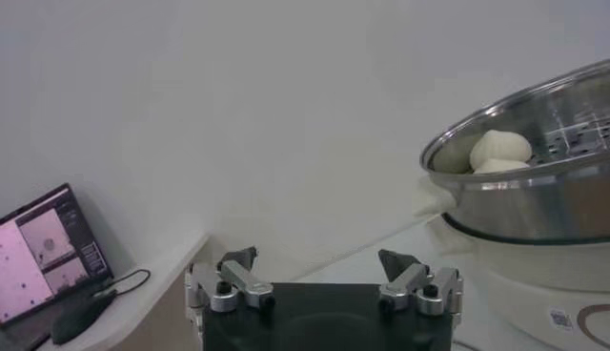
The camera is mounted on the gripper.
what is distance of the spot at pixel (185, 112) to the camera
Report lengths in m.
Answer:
0.707
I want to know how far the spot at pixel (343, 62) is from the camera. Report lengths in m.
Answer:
0.659
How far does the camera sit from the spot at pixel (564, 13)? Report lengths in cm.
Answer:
58.0
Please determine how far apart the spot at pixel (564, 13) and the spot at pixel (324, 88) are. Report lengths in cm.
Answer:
46.7
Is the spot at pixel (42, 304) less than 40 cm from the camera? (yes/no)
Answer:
no
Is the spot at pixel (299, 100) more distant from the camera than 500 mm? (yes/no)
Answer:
yes
